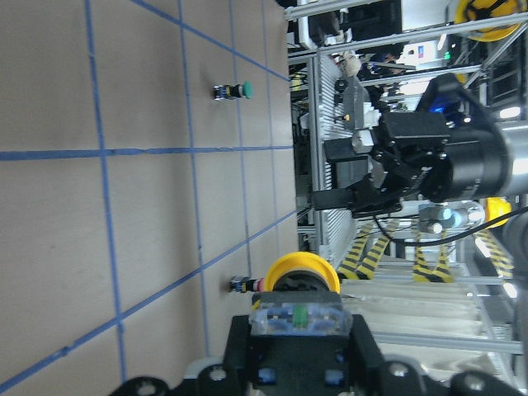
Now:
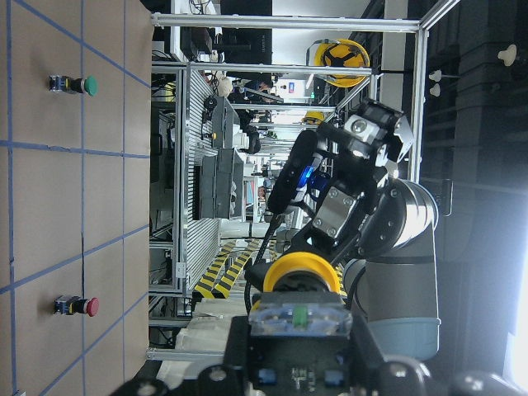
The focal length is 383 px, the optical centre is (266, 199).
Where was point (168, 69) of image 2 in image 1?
[299, 59]
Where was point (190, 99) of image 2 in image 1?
[322, 84]
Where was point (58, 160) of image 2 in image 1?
[225, 159]
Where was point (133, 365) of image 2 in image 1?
hidden
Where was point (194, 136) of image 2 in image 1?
[328, 121]
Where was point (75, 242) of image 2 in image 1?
[241, 230]
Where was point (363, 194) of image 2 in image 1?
moved
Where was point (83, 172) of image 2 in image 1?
[243, 168]
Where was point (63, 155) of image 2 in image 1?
[227, 154]
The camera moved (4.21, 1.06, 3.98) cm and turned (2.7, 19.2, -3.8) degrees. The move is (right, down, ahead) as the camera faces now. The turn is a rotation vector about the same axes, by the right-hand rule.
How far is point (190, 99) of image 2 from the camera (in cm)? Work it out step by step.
Same point in image 1: (322, 84)
Lens distortion: small
Without the rotation = (322, 84) rotated by (-2.7, -19.2, 3.8) degrees = (199, 103)
Parallax in x = 199 - 190 = 9 px, too small to triangulate
Depth by eye ≈ 193.8 cm
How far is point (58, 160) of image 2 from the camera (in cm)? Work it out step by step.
Same point in image 1: (225, 159)
Lens distortion: small
Without the rotation = (225, 159) rotated by (-2.7, -19.2, 3.8) degrees = (88, 167)
Parallax in x = 88 - 58 = 30 px
Pixels from centre = 88 - 266 = -178 px
Depth = (focal length * move right - pixels from centre * move ahead) / parallax = (383 * 4.21 - (-178) * 3.98) / 30 = (1612.43 - (-708.44)) / 30 = 2320.87 / 30 = 77.4 cm
